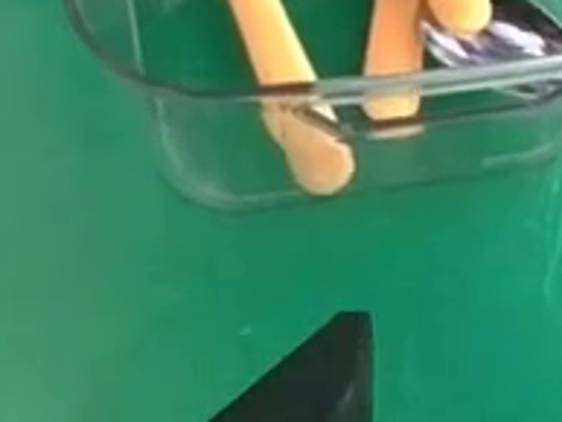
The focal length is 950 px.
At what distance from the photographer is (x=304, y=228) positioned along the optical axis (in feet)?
0.992

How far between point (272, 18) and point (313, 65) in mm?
22

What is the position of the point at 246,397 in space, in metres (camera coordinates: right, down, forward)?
(-0.003, 0.016, 0.083)

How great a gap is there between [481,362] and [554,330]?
0.087 feet

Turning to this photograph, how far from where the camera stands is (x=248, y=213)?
11.95 inches

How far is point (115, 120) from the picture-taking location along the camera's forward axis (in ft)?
1.024

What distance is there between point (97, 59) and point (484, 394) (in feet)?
0.537

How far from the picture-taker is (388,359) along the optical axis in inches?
11.41

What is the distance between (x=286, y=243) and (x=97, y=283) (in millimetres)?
58

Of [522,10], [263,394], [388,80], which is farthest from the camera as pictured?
[522,10]

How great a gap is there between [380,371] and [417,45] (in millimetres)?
106

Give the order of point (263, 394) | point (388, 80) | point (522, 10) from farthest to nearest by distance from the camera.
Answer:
point (522, 10) > point (388, 80) > point (263, 394)

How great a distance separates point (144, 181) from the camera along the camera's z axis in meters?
0.305

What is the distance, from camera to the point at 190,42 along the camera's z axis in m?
0.322

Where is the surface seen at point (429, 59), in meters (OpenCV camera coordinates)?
(0.048, -0.049, 0.304)

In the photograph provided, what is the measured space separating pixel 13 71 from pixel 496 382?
0.182m

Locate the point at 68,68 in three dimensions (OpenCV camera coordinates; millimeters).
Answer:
(-67, -46, 318)

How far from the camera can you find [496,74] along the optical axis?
28.0 cm

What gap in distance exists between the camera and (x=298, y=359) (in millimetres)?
92

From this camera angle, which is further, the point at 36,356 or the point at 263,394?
the point at 36,356

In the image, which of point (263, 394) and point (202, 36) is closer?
point (263, 394)

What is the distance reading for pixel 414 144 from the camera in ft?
1.025
